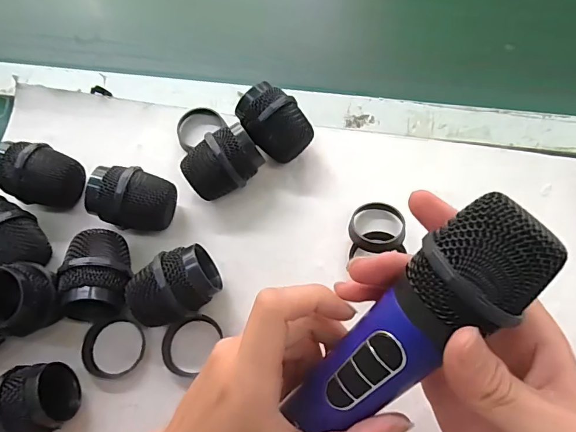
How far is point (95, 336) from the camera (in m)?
0.302
